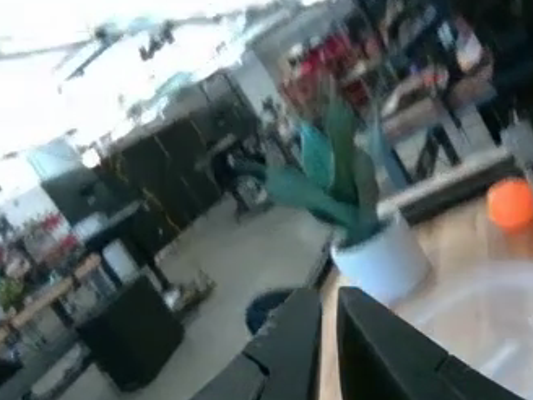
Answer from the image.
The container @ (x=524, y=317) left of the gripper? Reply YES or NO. NO
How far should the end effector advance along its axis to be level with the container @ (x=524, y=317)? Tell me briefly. The gripper's remaining advance to be level with the container @ (x=524, y=317) is 27.8 centimeters.
